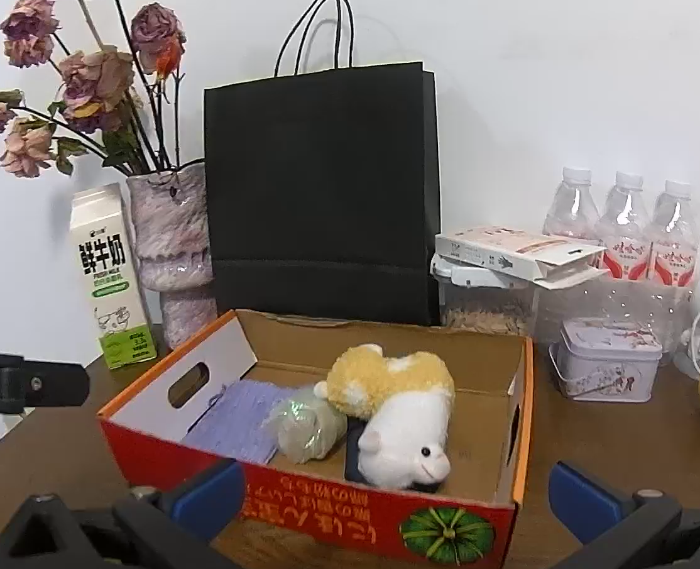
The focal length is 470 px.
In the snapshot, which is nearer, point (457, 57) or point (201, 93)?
point (457, 57)

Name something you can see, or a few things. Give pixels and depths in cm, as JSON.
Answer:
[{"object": "tin", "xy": [608, 362], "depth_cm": 40.3}, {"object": "open orange cardboard box", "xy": [335, 513], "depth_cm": 26.6}, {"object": "pale green wrapped ball", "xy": [306, 425], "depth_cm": 34.7}, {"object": "yellow-and-white plush toy", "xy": [398, 409], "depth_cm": 31.2}, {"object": "purple knitted pouch", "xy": [237, 419], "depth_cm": 41.8}]

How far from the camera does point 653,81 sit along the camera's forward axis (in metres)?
0.413

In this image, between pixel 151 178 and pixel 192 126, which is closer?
pixel 151 178

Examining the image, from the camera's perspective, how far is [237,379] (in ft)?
1.562

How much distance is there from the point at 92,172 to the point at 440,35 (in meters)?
0.569

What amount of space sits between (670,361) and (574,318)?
0.156 metres

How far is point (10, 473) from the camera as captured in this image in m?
0.360

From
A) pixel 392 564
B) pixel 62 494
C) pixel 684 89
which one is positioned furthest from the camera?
pixel 684 89

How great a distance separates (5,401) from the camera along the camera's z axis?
5.17 inches

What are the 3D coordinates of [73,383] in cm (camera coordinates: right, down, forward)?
(-11.9, 3.7, 17.2)

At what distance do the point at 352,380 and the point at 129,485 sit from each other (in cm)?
22.2

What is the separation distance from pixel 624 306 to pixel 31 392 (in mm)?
532

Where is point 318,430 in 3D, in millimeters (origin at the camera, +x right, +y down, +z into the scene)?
(-26, 113, 352)

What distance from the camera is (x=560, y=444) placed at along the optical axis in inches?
14.29

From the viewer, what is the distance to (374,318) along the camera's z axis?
1.589 feet

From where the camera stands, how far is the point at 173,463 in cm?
30.7

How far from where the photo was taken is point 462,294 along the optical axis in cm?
46.9
